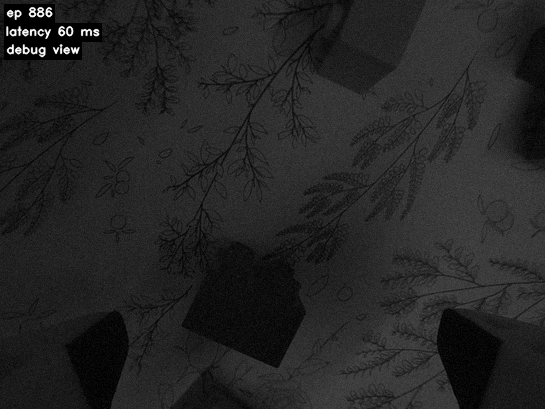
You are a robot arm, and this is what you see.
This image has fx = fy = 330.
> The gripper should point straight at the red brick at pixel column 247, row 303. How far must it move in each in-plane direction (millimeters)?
10 mm left and 3 mm up in the gripper's own frame.
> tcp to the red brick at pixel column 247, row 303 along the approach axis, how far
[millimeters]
Close to 6 mm.
